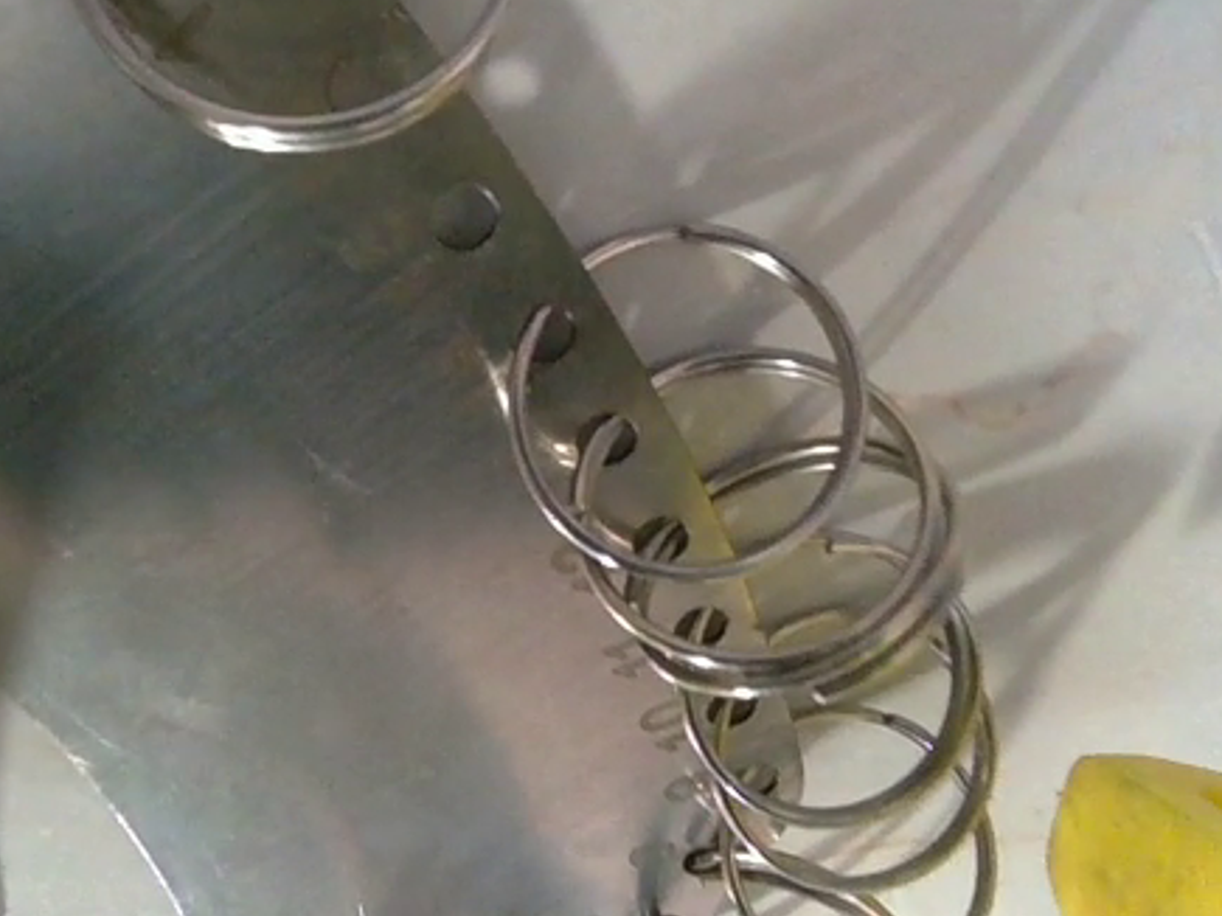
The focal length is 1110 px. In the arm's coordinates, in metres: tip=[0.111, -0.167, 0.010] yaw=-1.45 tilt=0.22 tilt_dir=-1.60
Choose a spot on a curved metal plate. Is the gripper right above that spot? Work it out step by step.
Curved metal plate: pixel (228, 577)
Spot straight below the gripper: (497, 814)
Error right in the picture ~ -0.019 m
Error up in the picture ~ 0.029 m
Picture right, in the arm's axes = (cos(yaw), sin(yaw)) = (cos(-1.45), sin(-1.45)) = (0.121, -0.993)
Picture up, in the arm's axes = (-sin(yaw), cos(yaw)) = (0.993, 0.121)
Move = error right * picture right + error up * picture up = -0.019 * (0.121, -0.993) + 0.029 * (0.993, 0.121) = (0.026, 0.022) m
Target = tip + move = (0.111, -0.167) + (0.026, 0.022) = (0.137, -0.145) m
Distance to move = sqrt(0.026**2 + 0.022**2) = 0.034 m
Lined up (within 0.02 m)? 0.034 >= 0.02, so no
